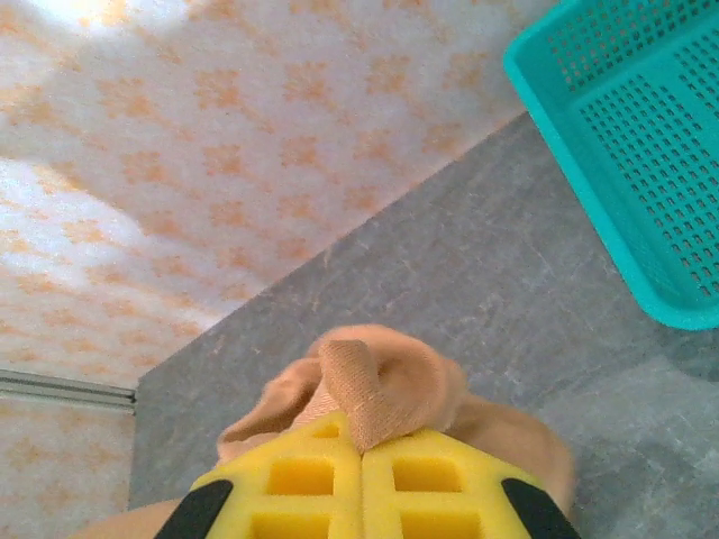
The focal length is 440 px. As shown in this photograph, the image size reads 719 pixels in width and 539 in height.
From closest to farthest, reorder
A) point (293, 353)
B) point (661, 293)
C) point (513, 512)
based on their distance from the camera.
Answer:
1. point (513, 512)
2. point (661, 293)
3. point (293, 353)

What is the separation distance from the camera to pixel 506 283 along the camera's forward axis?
1.611ft

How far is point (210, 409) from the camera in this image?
73.7 centimetres

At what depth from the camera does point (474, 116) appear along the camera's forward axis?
567 mm

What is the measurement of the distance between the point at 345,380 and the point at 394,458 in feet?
0.053

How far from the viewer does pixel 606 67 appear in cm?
47.9

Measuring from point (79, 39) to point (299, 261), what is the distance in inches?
16.19

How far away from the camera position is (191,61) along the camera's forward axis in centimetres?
43.8

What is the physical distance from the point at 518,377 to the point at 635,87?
0.338m

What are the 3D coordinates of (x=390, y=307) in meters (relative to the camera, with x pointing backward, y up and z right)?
(-0.581, -0.054, 0.035)

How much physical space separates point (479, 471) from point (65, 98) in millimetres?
531

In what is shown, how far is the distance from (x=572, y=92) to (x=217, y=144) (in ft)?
1.362

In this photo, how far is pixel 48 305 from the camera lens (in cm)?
68.1

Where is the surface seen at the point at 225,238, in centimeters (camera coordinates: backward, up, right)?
(-64.8, 4.0, -20.5)

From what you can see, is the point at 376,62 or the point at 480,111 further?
the point at 480,111

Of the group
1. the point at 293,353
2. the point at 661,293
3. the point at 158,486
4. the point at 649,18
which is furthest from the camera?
the point at 158,486

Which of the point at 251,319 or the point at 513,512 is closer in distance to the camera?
the point at 513,512

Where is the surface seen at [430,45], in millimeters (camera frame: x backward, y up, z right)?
(-478, 242, 73)

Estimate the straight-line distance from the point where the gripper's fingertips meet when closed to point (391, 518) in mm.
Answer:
39

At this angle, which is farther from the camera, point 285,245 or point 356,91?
point 285,245

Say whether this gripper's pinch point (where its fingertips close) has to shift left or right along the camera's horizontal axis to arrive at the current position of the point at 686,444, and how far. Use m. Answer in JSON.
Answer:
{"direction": "right", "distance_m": 0.257}

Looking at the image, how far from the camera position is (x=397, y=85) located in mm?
510

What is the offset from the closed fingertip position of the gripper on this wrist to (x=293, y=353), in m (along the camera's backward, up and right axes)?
(-0.568, -0.096, -0.106)

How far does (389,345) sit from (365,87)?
0.465 meters

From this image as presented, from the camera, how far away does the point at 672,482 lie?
0.344m

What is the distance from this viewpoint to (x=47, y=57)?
40.8 centimetres

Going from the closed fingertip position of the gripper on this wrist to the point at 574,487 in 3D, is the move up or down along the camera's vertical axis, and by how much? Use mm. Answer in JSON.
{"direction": "down", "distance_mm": 160}
